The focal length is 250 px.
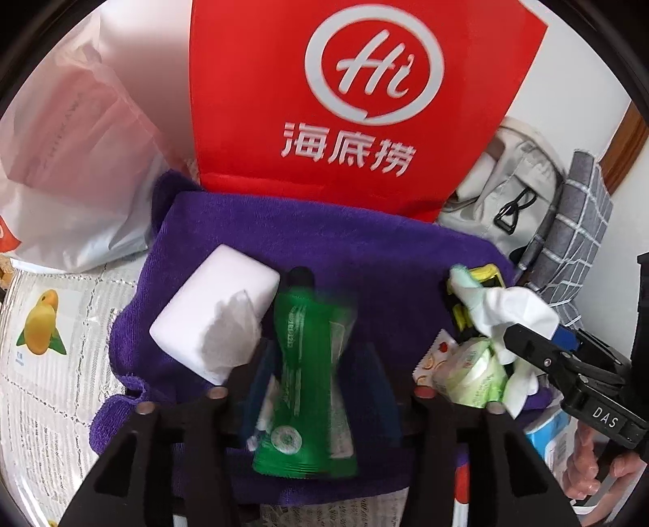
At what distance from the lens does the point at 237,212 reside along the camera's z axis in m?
0.182

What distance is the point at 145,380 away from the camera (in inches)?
4.11

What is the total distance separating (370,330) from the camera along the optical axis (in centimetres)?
19.0

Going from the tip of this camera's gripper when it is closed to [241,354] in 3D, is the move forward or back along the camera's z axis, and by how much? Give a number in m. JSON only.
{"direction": "back", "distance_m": 0.019}

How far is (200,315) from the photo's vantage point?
127mm

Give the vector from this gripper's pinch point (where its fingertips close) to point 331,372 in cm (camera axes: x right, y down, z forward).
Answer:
(0.7, 2.4, 2.5)

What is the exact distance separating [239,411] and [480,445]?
0.080 m

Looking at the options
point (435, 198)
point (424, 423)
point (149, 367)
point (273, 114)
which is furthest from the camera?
point (435, 198)

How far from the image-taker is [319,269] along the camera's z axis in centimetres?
20.4

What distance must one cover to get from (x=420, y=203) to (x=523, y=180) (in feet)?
0.441

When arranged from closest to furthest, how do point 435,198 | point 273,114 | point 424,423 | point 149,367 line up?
1. point 424,423
2. point 149,367
3. point 273,114
4. point 435,198

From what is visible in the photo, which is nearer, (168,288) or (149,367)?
(149,367)

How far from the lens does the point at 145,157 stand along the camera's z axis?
0.444 ft

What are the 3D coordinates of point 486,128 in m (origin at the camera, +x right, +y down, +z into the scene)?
(0.128, -0.119, 0.134)

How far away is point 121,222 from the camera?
13.9 cm

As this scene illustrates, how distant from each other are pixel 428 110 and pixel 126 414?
25.9cm

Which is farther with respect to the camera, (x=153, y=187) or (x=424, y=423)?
(x=153, y=187)

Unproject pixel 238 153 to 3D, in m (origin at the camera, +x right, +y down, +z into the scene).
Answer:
(-0.059, -0.093, 0.156)

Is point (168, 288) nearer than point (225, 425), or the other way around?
point (225, 425)

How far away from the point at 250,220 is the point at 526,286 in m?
0.299

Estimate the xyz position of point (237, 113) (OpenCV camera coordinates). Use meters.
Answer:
(-0.053, -0.109, 0.128)

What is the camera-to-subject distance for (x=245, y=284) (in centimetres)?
14.8

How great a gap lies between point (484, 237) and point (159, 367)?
32.4 centimetres

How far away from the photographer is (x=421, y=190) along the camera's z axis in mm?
192

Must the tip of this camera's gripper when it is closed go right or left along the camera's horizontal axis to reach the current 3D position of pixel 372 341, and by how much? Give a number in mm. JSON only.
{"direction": "right", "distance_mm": 41}

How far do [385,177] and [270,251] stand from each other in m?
0.109

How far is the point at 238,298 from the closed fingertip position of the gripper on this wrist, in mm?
49
